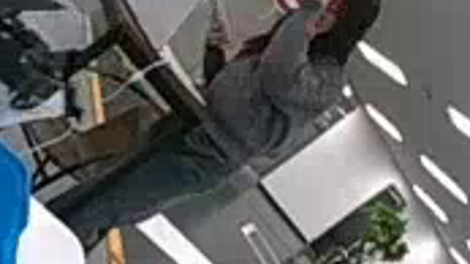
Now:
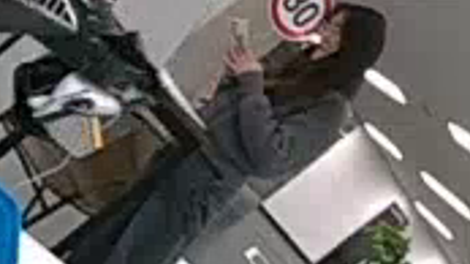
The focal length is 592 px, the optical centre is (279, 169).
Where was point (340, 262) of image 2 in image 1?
[336, 241]
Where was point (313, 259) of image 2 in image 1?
[309, 238]
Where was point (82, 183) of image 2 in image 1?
[84, 154]
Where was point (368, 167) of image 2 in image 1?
[366, 148]
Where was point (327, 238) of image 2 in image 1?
[324, 217]
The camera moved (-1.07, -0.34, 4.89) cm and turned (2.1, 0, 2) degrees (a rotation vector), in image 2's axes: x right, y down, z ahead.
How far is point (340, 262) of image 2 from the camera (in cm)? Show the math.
Same point in image 1: (336, 241)
Lens distortion: small
Corrected for the turn = (336, 241) rotated by (-2.1, 0, -2) degrees = (339, 261)
Parallax in x = 339 - 340 = -1 px, too small to triangulate
Depth ≈ 826.3 cm
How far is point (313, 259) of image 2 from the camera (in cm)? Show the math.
Same point in image 1: (309, 238)
Lens distortion: small
Corrected for the turn = (309, 238) rotated by (-2.1, 0, -2) degrees = (312, 259)
Parallax in x = 312 - 313 = -1 px, too small to triangulate
Depth ≈ 824.5 cm
